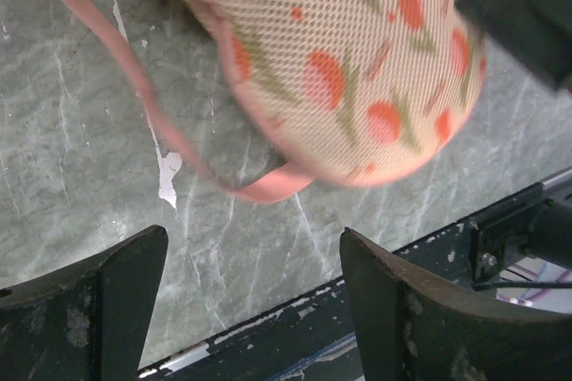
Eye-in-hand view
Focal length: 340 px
How far should you strafe to line up with the bag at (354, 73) (cm)? Leave out the unit. Use signs: + is right.
5.0

How far away along the pointing direction is the bag from the gripper fingertips (cm)? Leave out the unit.
7.5

